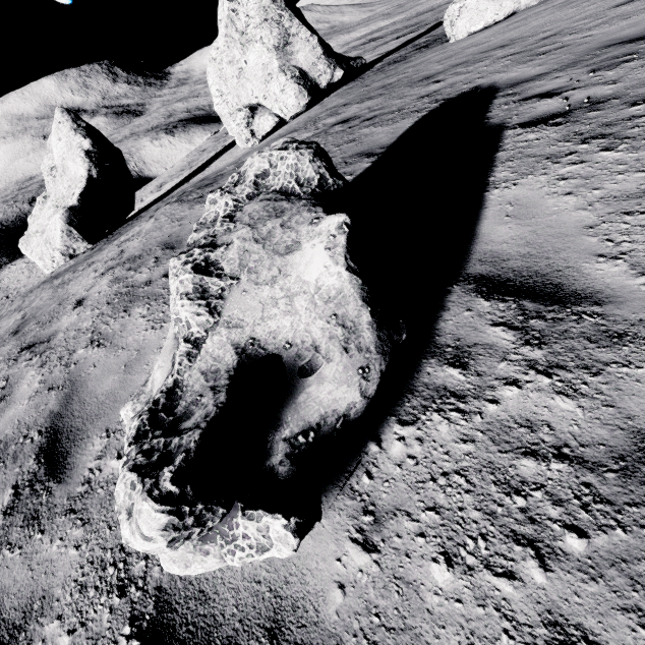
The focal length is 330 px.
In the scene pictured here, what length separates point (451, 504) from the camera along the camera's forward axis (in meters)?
1.55

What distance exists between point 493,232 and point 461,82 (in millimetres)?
6077

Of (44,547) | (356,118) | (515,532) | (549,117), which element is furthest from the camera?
(356,118)

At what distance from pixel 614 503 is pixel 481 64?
9269mm

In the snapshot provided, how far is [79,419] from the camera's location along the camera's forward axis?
10.4 ft

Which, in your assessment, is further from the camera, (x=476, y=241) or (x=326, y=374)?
(x=476, y=241)

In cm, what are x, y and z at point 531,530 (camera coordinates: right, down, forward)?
(88, 88, 137)

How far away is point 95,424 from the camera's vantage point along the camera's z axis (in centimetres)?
302

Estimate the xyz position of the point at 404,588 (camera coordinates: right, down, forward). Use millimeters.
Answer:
(351, 1140, 1391)

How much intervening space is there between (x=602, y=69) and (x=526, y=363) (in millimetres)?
5313

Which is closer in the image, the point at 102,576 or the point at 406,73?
the point at 102,576

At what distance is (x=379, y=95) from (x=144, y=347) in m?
9.74

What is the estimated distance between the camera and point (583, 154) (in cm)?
312

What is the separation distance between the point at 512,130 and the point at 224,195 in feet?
12.7

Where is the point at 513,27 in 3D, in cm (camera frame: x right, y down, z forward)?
(541, -836, 924)

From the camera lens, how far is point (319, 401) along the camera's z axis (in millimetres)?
1666

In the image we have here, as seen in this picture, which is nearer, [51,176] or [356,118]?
[356,118]

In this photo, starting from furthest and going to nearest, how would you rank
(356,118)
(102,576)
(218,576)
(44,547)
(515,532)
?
(356,118) → (44,547) → (102,576) → (218,576) → (515,532)

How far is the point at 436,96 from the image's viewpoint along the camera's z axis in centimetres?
683

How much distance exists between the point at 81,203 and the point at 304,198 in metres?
18.3

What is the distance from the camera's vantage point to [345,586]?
1473mm

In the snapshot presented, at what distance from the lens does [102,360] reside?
12.6 feet

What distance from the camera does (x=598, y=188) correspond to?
8.82ft
